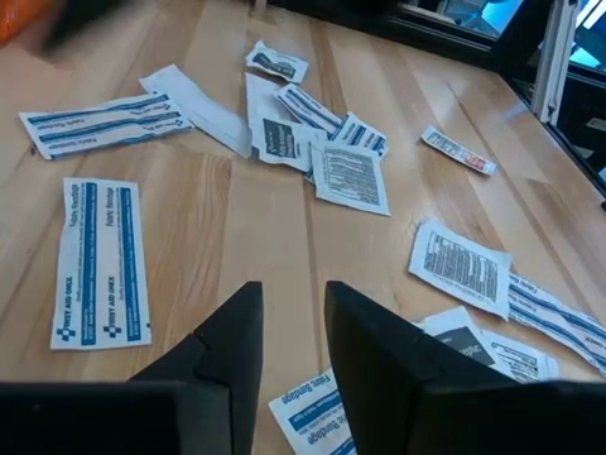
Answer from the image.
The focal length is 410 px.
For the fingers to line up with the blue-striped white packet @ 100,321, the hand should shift 7.0 cm left.
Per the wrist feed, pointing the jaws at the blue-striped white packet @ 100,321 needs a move down.
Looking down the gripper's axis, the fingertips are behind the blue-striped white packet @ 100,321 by 3.7 cm.
